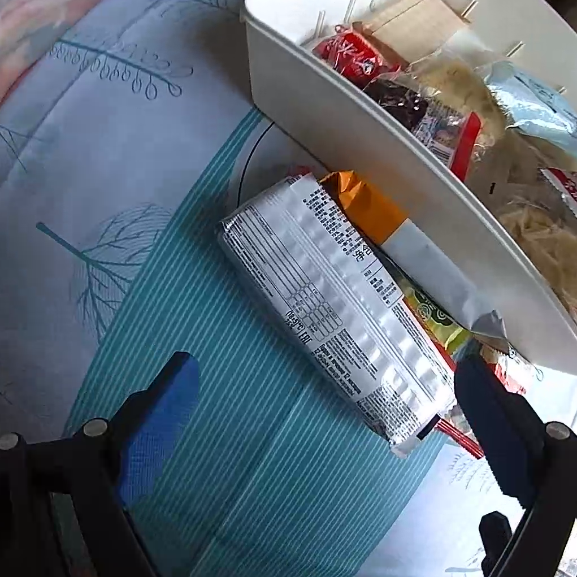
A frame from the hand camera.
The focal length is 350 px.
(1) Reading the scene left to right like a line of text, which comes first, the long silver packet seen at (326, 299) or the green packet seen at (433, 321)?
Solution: The long silver packet
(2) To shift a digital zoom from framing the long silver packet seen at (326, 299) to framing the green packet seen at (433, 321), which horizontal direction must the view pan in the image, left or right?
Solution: Right
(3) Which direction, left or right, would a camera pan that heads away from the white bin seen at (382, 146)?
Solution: Left
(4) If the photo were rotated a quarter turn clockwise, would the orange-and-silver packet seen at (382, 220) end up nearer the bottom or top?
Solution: Bottom
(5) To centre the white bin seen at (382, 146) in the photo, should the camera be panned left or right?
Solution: Right
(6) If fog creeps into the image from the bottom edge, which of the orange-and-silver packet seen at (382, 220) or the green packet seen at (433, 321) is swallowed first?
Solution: The green packet
